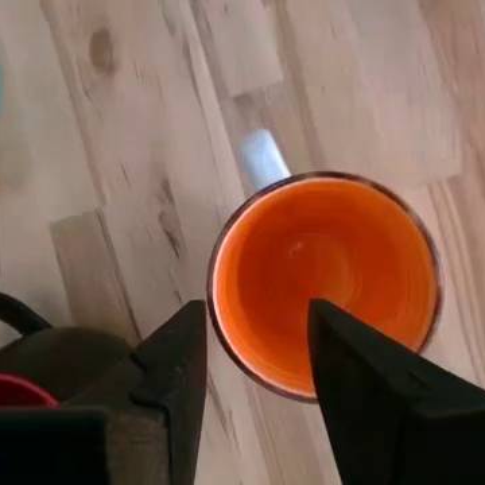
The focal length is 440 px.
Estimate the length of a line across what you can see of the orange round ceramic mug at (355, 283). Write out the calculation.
Real size ≈ 8.5 cm
Edges: (215, 247), (439, 305)
Size in the image = √((439 - 215)² + (305 - 247)²) = 231 px
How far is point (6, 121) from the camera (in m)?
0.302
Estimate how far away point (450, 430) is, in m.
0.052
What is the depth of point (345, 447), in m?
0.083
